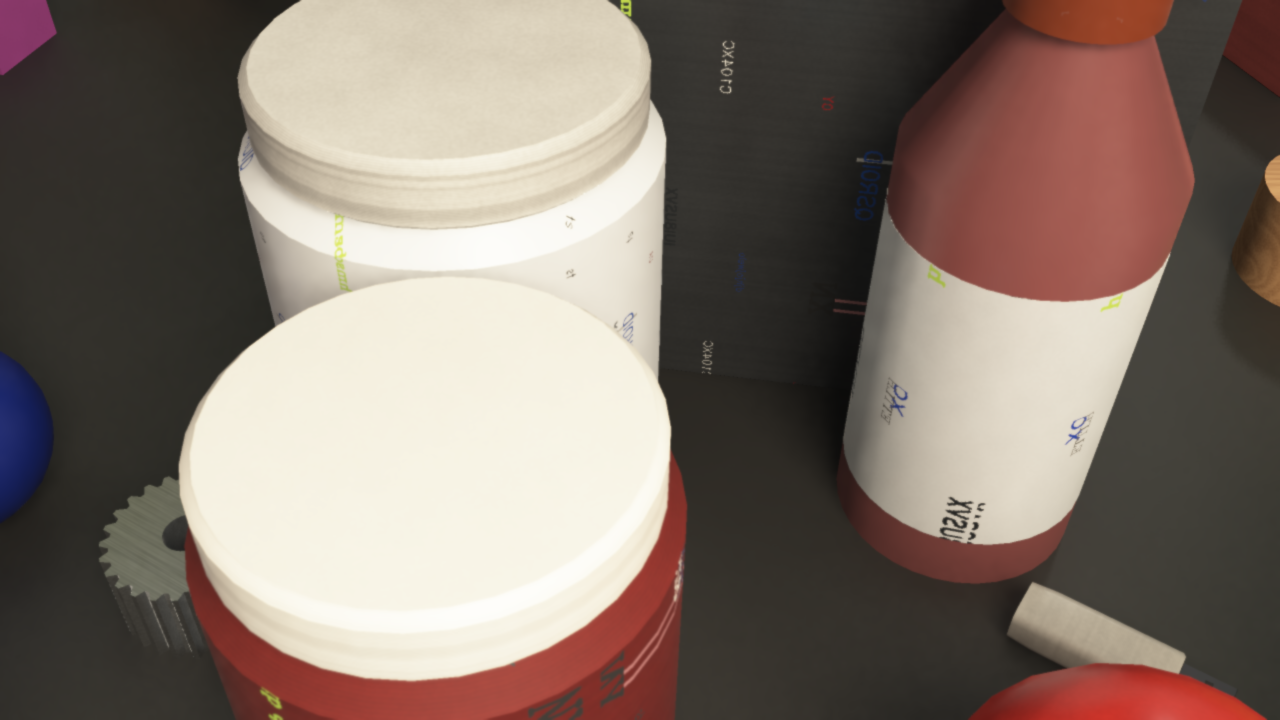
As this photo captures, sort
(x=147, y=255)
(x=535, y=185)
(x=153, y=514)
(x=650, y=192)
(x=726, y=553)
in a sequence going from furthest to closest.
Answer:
(x=147, y=255) > (x=726, y=553) > (x=153, y=514) > (x=650, y=192) > (x=535, y=185)

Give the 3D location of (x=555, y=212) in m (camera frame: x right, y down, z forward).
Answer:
(-0.016, -0.027, 0.232)

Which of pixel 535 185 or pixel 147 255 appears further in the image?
pixel 147 255

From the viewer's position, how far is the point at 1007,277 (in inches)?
9.59

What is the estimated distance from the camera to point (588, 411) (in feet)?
0.633

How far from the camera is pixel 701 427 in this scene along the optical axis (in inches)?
13.50

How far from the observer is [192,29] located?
0.501 meters

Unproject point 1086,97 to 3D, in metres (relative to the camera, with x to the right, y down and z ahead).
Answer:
(0.081, -0.048, 0.229)

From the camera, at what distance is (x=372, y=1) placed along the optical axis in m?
0.259

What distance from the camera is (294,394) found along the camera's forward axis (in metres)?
0.195

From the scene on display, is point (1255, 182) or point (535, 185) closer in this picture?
point (535, 185)

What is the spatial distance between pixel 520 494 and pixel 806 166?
153 mm

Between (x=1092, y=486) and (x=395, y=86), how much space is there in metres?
0.207

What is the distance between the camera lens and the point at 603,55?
244mm

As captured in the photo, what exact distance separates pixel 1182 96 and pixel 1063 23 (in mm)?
72

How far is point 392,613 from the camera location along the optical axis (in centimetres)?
16.5

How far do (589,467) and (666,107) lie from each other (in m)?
0.140

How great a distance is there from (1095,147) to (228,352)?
24.3cm

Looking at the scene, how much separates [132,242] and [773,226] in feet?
0.690

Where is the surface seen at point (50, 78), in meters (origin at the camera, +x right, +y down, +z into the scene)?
(-0.221, -0.105, 0.472)

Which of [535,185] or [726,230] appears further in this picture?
[726,230]

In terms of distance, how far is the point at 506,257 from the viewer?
228 mm

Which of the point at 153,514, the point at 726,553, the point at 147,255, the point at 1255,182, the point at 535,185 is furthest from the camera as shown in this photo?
the point at 1255,182
